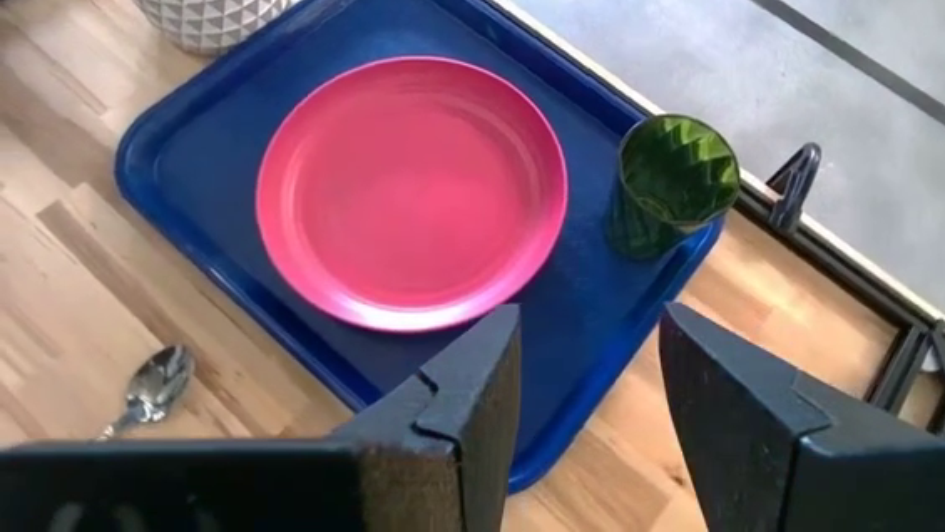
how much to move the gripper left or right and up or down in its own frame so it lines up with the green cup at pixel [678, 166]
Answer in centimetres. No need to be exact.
The gripper should go 10 cm right and 5 cm down.
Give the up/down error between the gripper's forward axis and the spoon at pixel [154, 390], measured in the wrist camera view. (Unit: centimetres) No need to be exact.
Moving 20 cm down aligns it.
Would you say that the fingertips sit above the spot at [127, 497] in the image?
Yes.
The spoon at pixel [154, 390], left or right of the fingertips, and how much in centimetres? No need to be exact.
My estimate is 31 cm left.
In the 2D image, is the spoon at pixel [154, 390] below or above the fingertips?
The spoon at pixel [154, 390] appears below the fingertips in the 2D image.
